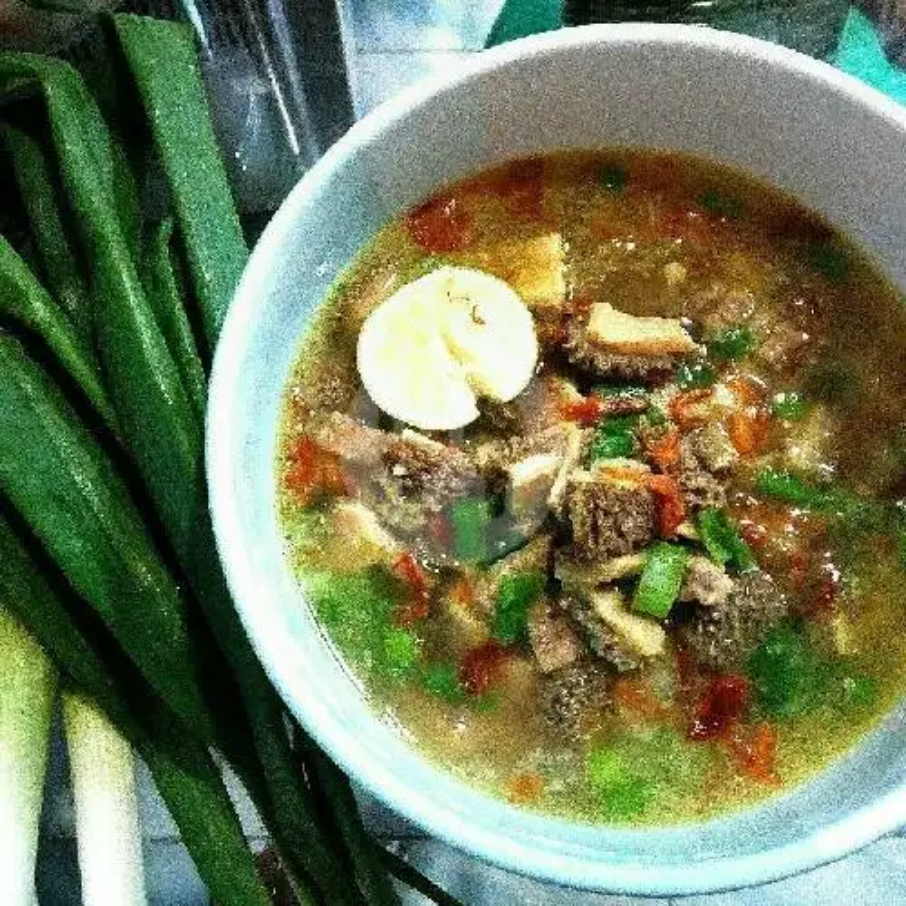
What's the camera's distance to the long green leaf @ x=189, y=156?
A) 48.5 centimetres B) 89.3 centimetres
A
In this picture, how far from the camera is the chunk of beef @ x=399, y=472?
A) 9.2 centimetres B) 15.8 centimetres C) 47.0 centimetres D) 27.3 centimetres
C
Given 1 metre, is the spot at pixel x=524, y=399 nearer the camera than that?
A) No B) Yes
B
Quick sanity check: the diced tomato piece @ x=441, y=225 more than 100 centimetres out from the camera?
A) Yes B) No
B
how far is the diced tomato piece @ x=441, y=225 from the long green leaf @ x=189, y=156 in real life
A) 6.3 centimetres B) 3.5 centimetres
A
